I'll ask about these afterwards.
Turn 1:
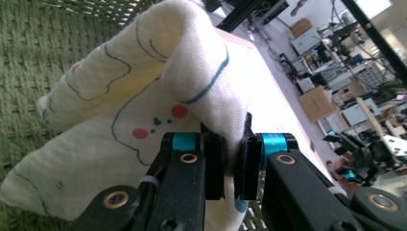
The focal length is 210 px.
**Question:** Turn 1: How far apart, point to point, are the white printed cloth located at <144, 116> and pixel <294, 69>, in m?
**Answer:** 3.90 metres

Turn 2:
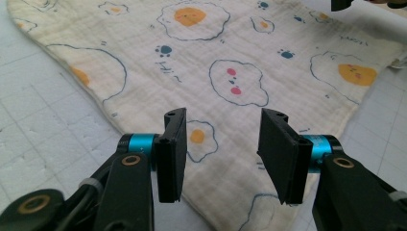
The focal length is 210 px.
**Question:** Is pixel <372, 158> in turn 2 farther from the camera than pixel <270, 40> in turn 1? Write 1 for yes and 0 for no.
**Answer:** 0

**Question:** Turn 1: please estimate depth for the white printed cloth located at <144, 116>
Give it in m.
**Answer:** 0.11 metres

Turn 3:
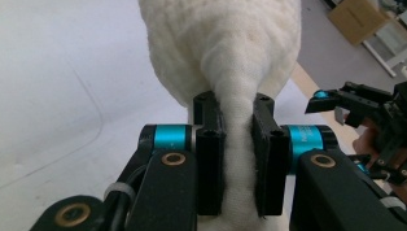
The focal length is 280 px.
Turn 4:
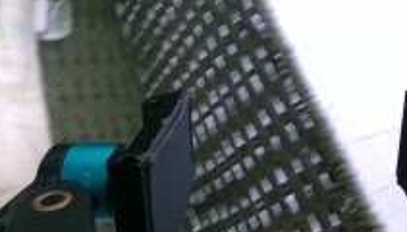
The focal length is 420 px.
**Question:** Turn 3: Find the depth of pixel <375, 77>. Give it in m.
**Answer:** 2.66 metres

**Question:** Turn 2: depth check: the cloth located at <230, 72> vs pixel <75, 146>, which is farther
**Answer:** the cloth located at <230, 72>

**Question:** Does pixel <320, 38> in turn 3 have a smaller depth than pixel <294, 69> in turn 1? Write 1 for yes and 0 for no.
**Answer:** 1

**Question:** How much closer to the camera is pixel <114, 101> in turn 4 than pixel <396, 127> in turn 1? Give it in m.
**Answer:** 3.67 metres

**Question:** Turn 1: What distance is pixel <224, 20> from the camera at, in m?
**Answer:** 1.53 metres

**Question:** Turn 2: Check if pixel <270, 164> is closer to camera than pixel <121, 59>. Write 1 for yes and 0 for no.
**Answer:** 1

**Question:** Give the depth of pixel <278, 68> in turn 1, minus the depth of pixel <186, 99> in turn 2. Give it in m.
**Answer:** 3.13 metres

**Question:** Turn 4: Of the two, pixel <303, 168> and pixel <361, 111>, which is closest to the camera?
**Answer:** pixel <303, 168>

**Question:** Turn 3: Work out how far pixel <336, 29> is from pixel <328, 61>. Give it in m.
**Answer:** 0.76 metres

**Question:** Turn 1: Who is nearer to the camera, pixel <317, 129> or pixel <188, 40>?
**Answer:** pixel <188, 40>

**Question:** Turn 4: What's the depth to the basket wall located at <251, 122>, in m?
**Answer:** 0.20 metres

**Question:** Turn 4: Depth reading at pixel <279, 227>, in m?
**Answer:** 0.19 metres

